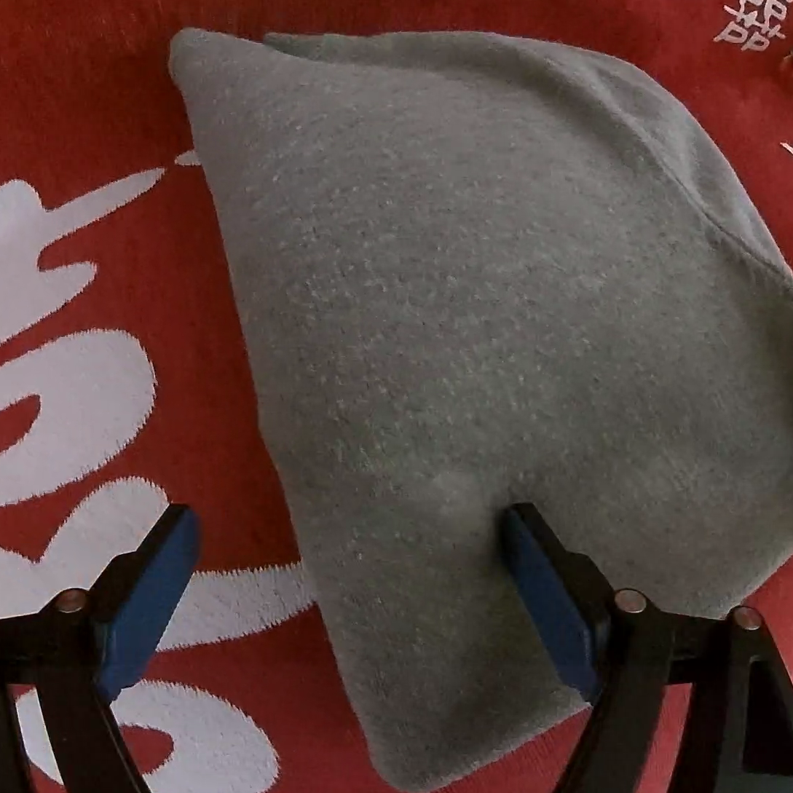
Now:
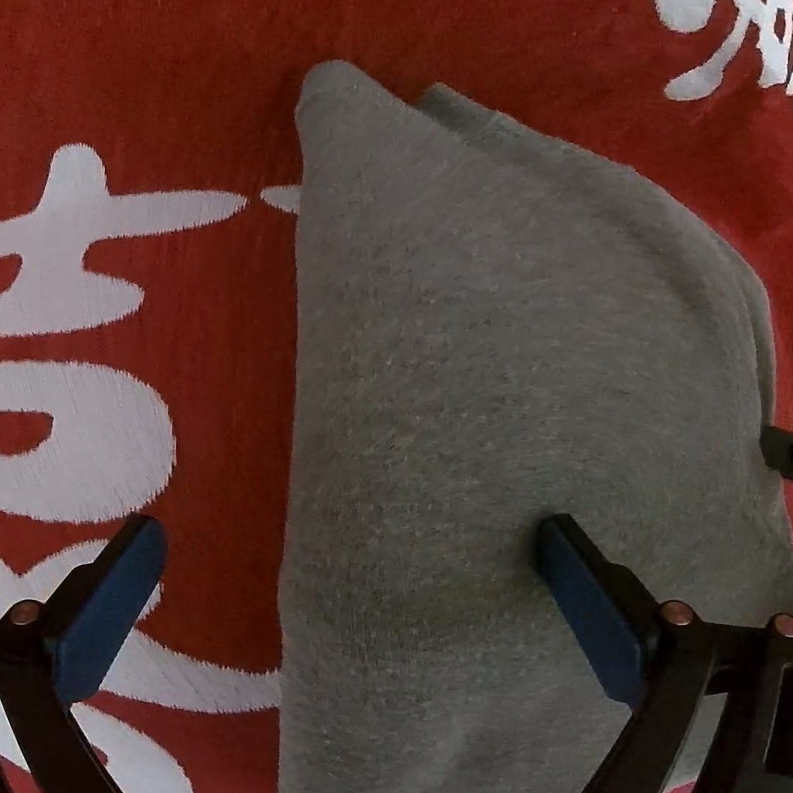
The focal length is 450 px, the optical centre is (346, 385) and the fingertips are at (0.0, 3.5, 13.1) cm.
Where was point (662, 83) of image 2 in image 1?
out of view
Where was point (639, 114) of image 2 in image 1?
out of view
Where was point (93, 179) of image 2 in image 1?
[30, 204]
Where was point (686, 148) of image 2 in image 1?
[532, 9]
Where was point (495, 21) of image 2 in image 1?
out of view
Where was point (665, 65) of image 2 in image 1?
out of view
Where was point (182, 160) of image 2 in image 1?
[101, 158]
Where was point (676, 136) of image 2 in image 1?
[517, 2]
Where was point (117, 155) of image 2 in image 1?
[46, 176]
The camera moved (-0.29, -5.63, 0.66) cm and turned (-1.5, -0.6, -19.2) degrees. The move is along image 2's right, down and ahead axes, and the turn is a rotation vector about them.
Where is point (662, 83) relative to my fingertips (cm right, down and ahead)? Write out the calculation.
Match in image 1: out of view, so can't triangulate
Depth by eye ≈ 14.8 cm
Right of the camera ≈ 16.3 cm
Down from the camera ≈ -15.6 cm
From the fingertips = (right, down, depth) − fingertips = (16.3, -15.6, 14.8) − (0.0, 3.5, 13.1) = (16.3, -19.1, 1.7) cm
Between the fingers? no
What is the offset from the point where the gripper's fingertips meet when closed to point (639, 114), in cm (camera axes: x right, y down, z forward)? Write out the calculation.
Match in image 1: out of view, so can't triangulate
Depth by eye ≈ 16.7 cm
Right of the camera ≈ 15.5 cm
Down from the camera ≈ -14.3 cm
From the fingertips = (right, down, depth) − fingertips = (15.5, -14.3, 16.7) − (0.0, 3.5, 13.1) = (15.5, -17.8, 3.6) cm
Between the fingers? no
